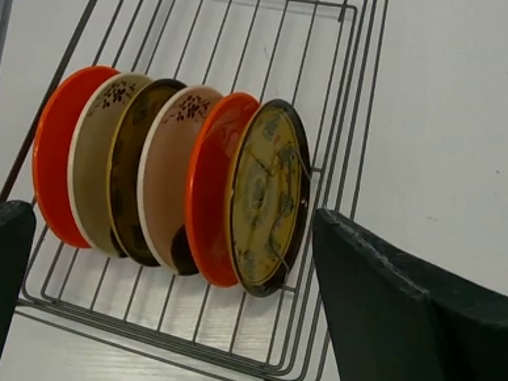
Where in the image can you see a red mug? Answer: This image doesn't seem to have a red mug in it.
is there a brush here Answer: No.
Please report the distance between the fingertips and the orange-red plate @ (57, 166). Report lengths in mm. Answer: The gap is 240 millimeters.
